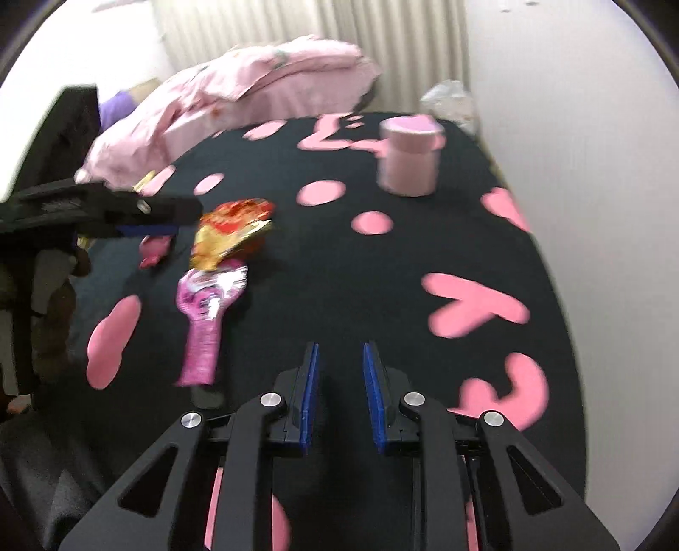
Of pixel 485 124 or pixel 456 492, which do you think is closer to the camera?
pixel 456 492

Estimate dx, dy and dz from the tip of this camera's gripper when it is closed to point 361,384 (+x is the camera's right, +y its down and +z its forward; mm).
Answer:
(10, 15, 1)

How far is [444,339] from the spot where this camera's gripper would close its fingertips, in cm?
6.1

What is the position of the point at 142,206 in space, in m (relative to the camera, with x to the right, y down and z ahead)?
(-0.103, -0.042, 0.105)

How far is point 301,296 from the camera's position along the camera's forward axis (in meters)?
0.170

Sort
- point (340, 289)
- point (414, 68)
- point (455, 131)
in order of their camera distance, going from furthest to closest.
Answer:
1. point (414, 68)
2. point (455, 131)
3. point (340, 289)

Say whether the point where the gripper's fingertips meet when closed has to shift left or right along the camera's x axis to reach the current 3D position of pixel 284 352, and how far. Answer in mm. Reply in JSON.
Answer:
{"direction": "left", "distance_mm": 33}

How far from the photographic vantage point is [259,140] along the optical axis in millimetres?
376

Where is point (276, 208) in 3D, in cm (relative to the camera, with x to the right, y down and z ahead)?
(-6.0, -7.3, 23.6)

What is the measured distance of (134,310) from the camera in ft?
0.567

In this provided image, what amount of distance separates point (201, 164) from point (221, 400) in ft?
1.238

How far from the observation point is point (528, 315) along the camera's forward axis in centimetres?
14.3

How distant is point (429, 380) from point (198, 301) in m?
0.148

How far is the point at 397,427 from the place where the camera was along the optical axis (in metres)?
0.070

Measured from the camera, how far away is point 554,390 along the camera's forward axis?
4.26 inches

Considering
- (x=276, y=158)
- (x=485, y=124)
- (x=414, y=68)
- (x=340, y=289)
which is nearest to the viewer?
(x=340, y=289)

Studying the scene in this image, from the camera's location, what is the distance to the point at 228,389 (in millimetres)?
132

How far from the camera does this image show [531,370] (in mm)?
120

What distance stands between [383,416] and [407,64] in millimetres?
2317

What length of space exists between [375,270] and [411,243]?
0.128ft

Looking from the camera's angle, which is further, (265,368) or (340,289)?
(340,289)

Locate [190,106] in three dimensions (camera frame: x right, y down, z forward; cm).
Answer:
(-40.1, -48.1, 49.7)

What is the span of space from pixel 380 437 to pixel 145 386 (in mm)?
158

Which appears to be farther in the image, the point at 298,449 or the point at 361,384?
the point at 361,384

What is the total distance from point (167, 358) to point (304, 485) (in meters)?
0.119

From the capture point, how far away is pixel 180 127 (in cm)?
51.1

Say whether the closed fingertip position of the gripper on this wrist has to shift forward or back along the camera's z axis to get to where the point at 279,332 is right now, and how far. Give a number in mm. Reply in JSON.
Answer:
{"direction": "forward", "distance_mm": 25}
